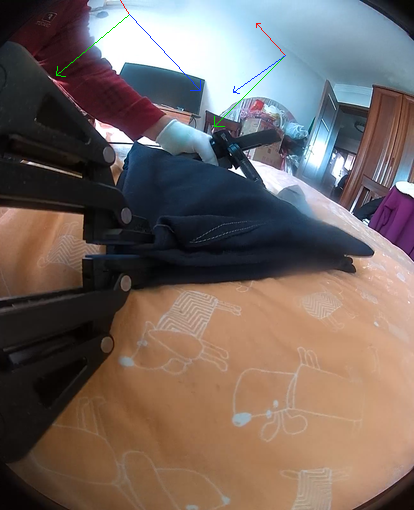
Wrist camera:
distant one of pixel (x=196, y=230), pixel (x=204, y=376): pixel (x=196, y=230)
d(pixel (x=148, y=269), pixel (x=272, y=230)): 0.087 m
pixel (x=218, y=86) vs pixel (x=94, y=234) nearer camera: pixel (x=94, y=234)
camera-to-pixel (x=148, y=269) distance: 0.100 m
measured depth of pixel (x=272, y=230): 0.133 m
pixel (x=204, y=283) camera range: 0.117 m
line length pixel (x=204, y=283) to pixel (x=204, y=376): 0.059 m
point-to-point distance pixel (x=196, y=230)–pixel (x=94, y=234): 0.061 m
